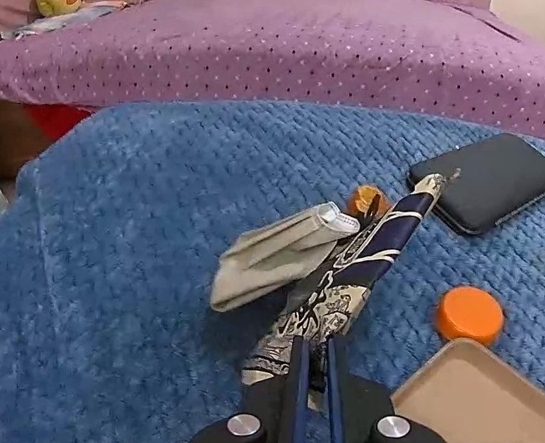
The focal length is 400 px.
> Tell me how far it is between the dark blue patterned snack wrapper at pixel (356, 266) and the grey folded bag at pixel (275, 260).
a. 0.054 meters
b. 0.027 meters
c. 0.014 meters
a. 0.054 meters
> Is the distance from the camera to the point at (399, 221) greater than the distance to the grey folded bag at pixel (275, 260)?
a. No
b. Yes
a. No
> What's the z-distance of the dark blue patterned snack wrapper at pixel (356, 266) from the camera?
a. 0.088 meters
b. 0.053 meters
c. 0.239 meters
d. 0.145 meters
d. 0.145 meters
